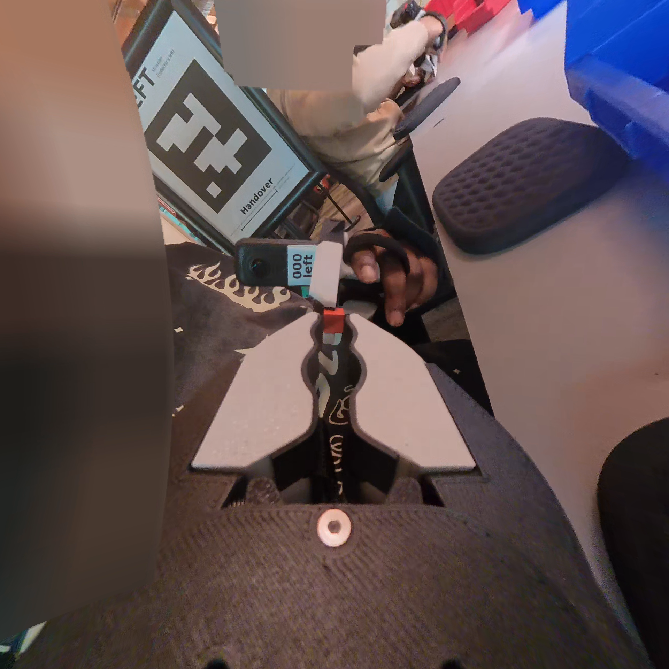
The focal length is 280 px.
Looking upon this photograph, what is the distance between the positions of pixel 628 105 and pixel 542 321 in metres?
0.125

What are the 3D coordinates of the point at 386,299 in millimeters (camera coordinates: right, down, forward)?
(39, -26, 207)

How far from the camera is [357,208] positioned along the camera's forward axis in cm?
313.6

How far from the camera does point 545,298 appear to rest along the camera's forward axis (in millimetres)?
182

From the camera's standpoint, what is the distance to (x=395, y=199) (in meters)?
0.999

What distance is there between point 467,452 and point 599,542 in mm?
94

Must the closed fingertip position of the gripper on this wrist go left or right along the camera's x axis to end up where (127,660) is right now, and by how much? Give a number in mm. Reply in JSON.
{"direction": "left", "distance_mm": 27}

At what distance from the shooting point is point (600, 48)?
21.8 centimetres

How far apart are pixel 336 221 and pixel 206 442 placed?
170 mm

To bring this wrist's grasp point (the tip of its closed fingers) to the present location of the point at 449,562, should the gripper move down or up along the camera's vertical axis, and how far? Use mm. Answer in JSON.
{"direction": "down", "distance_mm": 46}

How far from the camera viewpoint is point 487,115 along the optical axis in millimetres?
427

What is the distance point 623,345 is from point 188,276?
0.360 meters

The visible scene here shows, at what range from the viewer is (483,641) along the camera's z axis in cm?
3.8

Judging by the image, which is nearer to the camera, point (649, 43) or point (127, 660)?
point (127, 660)

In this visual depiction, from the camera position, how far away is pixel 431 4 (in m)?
1.349

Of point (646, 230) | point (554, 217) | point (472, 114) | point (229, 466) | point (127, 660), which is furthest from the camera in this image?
point (472, 114)

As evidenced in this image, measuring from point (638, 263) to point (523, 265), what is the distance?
0.201 feet

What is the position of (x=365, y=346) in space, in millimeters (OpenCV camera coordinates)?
(11, 4, 104)

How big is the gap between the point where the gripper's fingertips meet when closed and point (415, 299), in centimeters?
10.9

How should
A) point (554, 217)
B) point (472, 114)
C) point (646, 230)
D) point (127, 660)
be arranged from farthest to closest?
point (472, 114), point (554, 217), point (646, 230), point (127, 660)

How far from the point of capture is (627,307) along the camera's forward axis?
0.484 feet

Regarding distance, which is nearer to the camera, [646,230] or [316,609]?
[316,609]

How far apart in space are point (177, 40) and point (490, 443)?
2.011 feet

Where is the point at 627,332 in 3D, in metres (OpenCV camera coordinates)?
(0.147, -0.001, 0.141)

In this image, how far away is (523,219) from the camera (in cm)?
21.4

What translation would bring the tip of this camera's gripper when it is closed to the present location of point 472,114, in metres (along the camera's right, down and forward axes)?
(0.233, -0.362, 0.329)

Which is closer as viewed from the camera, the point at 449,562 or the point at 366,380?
the point at 449,562
